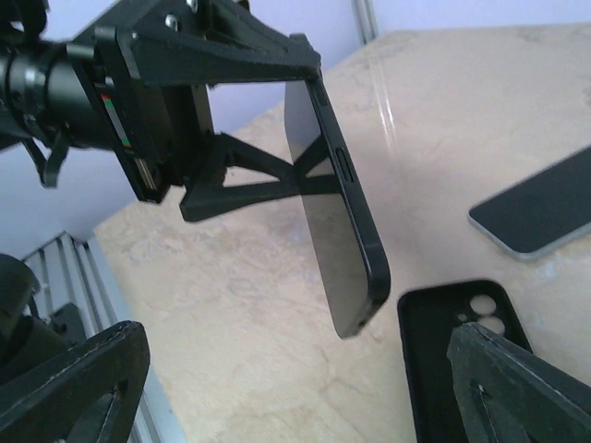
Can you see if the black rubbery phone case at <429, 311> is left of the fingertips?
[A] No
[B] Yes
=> A
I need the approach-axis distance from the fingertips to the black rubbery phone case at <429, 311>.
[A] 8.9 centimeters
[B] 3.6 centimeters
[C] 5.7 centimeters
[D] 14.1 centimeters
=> D
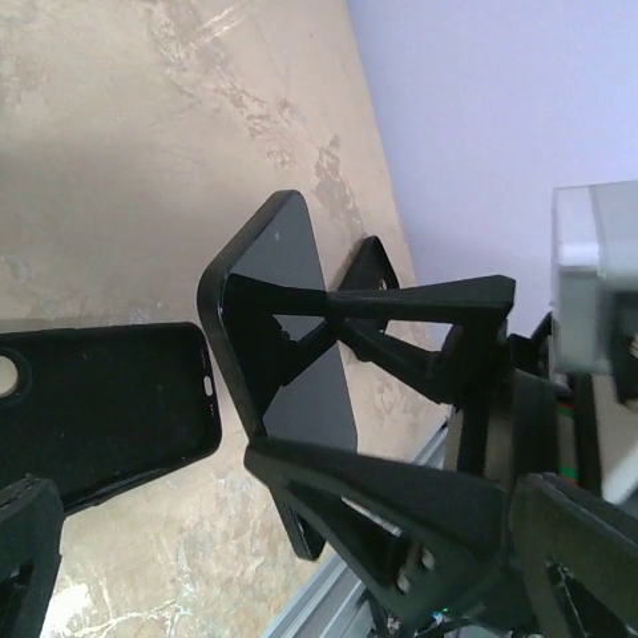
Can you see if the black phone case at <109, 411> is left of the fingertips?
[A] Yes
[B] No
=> A
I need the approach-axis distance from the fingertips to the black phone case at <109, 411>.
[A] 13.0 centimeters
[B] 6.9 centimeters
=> A
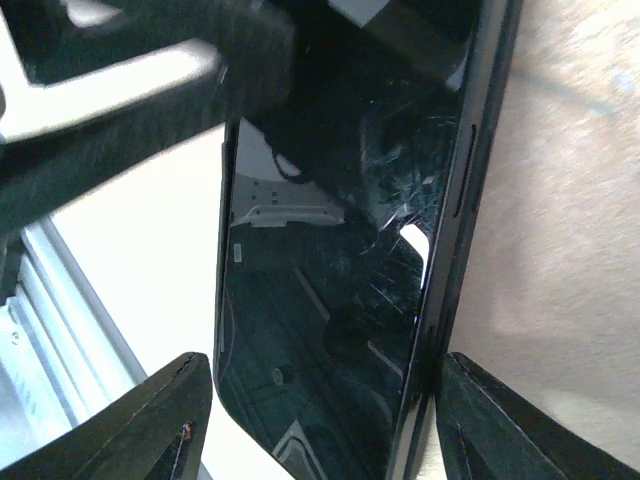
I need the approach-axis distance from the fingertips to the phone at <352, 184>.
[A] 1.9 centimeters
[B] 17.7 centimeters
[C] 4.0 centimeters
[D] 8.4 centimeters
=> A
